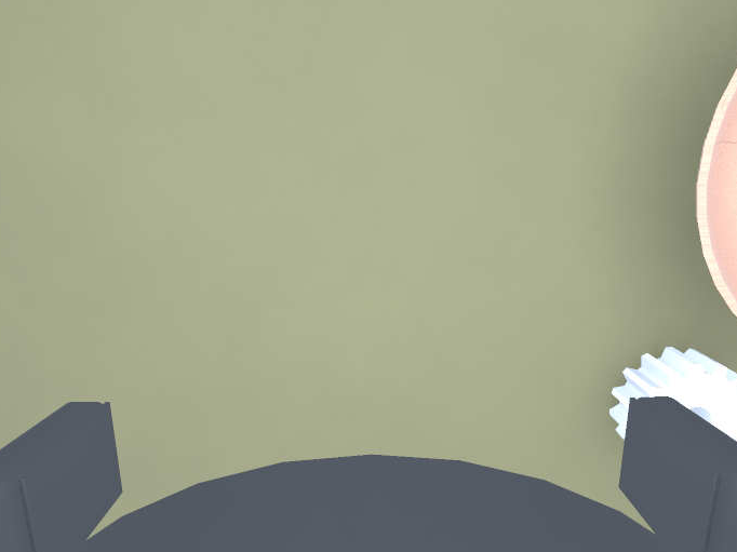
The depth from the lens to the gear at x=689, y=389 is 7.1 inches.
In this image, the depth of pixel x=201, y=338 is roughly 7.6 inches.
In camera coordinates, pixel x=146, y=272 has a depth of 7.4 inches.
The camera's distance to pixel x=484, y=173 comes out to 7.1 inches.
